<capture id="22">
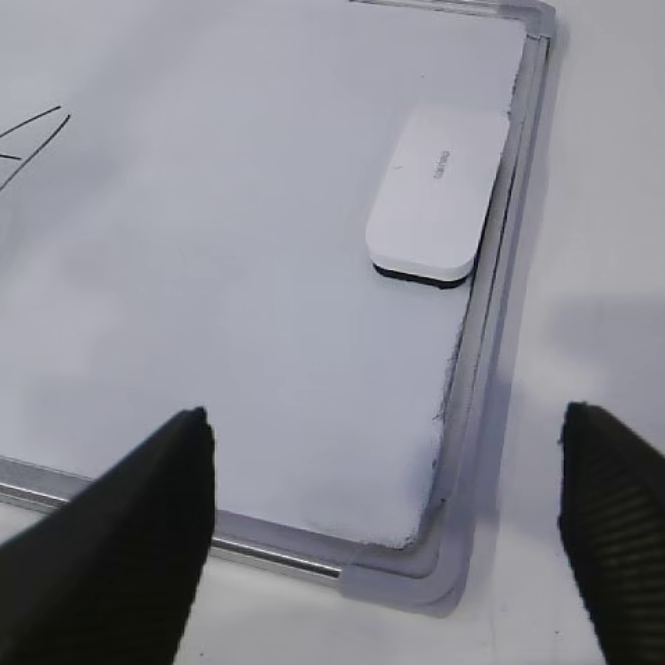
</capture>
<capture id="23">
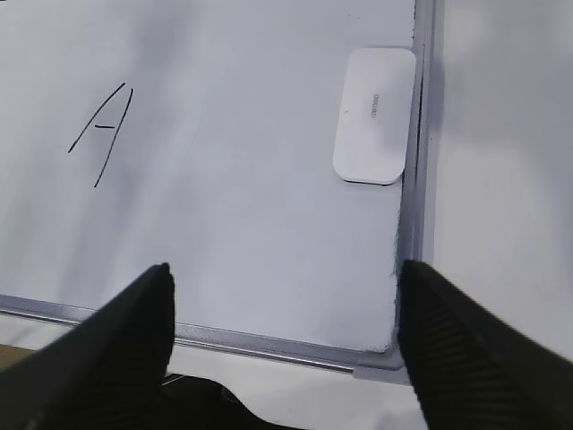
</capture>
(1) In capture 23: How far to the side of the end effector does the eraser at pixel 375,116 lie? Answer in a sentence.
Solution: The sideways correction needed to align the end effector with the eraser at pixel 375,116 is 0.085 m to the right.
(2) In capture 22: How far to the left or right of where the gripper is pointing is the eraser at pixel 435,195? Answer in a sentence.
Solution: The arm's lateral step to align the jaws with the eraser at pixel 435,195 is 0.034 m to the right.
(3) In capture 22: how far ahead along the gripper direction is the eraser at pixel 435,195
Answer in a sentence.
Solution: For the fingertips to be even with the eraser at pixel 435,195, the arm must advance 0.271 m.
